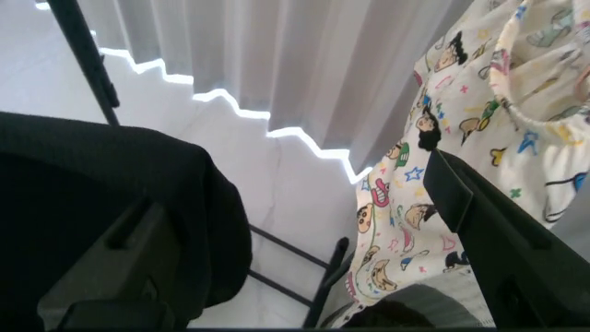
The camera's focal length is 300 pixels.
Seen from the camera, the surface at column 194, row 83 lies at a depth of 143 centimeters.
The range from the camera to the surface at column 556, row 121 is 19 centimeters.
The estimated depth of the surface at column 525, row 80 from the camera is 25 centimeters.
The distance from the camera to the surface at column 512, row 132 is 24 centimeters.
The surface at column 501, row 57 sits 28 centimeters from the camera.
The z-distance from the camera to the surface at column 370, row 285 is 42 centimeters.
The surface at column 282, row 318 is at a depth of 98 centimeters.
